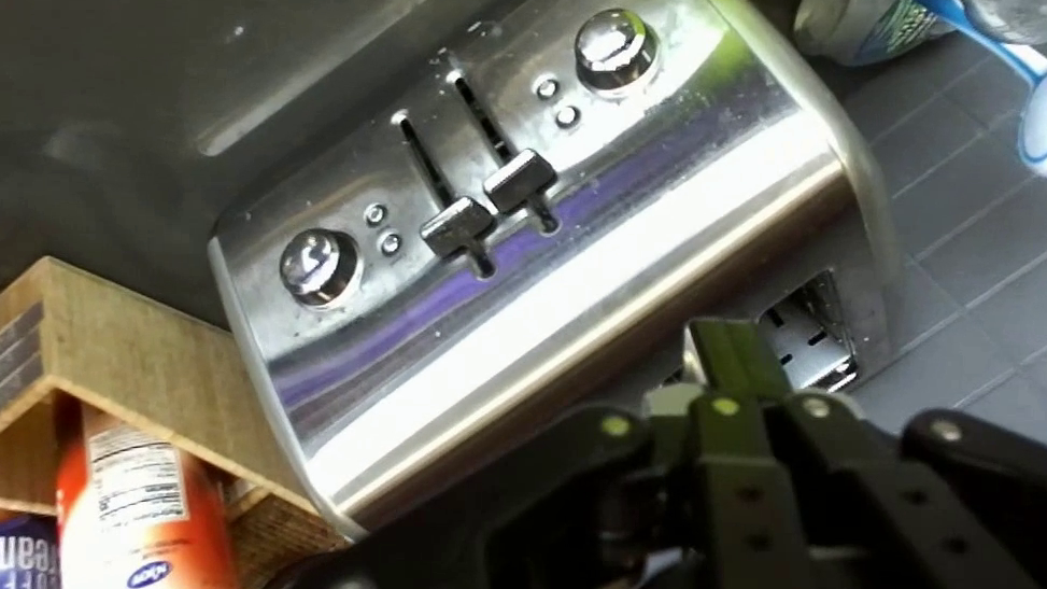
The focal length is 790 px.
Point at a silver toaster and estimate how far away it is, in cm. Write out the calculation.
Location: (611, 155)
Endpoints: (244, 355), (811, 72)
Size in pixels = sqrt((811 - 244)^2 + (355 - 72)^2) = 634 px
Actual size: about 28.5 cm
Depth = focal length * actual size / size in pixels = 790 * 28.5 / 634 = 35.5 cm
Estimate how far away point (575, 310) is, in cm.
32.9
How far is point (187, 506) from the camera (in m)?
0.388
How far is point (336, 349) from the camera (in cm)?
35.4
